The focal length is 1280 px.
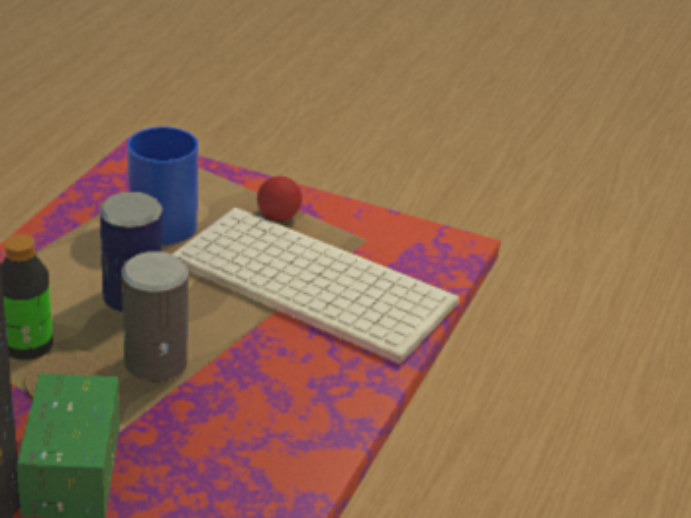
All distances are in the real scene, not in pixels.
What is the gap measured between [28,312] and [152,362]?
5.35 inches

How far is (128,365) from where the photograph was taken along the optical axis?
1.292 meters

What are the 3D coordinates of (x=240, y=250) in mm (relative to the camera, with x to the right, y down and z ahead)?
(-121, -10, 1472)

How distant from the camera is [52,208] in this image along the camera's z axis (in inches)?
60.82

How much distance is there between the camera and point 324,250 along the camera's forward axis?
1.485 m

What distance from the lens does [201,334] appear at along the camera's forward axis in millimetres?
1365

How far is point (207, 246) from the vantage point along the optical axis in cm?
147.6

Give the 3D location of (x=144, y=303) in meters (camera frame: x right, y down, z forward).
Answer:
(-0.196, 0.043, 1.233)

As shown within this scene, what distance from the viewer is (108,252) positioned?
1.340 metres

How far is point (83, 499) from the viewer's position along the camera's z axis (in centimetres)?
111.8

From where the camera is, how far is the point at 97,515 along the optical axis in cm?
112.9

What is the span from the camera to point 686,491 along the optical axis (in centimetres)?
227.5

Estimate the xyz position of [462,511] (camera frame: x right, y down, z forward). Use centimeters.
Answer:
(19.0, 41.9, 218.6)
